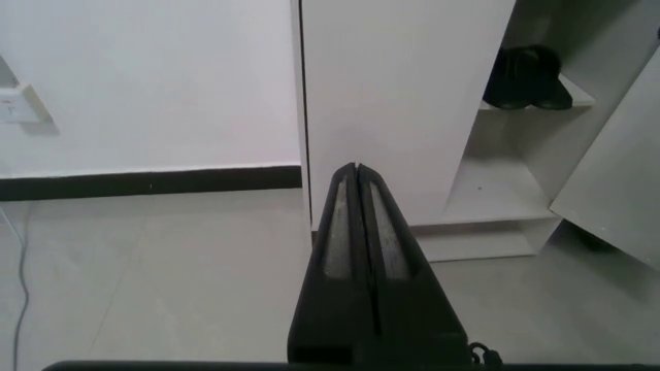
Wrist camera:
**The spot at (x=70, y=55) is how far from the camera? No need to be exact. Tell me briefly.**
688 millimetres or so.

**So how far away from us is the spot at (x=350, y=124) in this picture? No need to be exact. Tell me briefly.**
Close to 517 millimetres.

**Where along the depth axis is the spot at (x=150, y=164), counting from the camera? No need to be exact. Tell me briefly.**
Somewhere near 869 millimetres.

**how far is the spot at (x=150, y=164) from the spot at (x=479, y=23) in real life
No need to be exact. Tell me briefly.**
807 millimetres

